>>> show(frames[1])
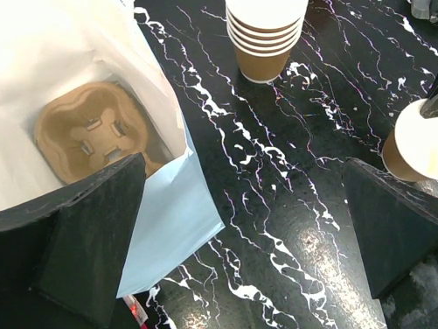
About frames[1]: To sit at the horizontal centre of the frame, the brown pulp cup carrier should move right.
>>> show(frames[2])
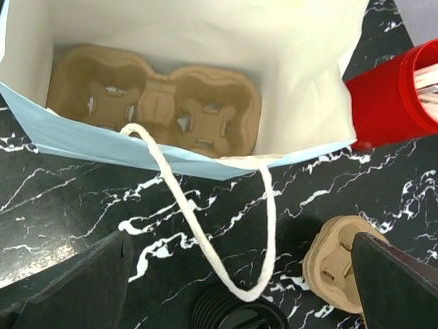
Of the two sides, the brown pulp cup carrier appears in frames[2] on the right.
